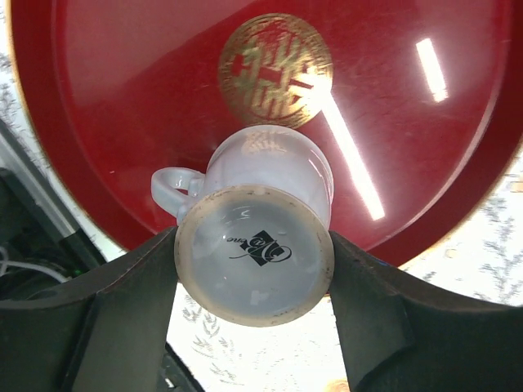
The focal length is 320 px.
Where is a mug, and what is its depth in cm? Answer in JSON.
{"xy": [255, 252], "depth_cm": 12.7}
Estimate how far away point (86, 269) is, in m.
0.262
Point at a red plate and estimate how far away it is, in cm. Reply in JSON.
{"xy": [136, 86], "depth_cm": 20.8}
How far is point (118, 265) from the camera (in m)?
0.099
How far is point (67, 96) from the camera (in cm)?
21.0
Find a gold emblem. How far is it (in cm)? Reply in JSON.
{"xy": [274, 69], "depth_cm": 20.0}
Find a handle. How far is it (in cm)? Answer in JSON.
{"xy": [167, 180], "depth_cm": 18.7}
